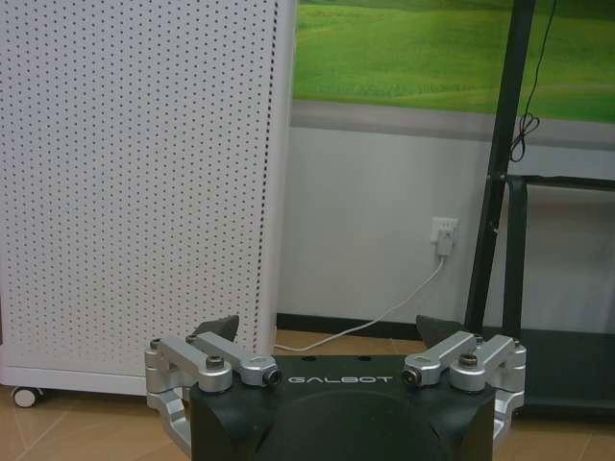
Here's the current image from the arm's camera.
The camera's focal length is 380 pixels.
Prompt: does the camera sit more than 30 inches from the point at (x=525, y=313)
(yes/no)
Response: Yes

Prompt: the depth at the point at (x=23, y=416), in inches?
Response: 30.9 inches

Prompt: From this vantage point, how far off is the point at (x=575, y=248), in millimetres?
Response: 1270 millimetres

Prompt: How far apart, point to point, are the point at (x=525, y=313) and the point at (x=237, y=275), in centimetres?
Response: 106.8 centimetres

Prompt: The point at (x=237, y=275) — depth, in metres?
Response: 0.752 metres

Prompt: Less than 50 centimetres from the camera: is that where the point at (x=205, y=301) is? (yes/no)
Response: No

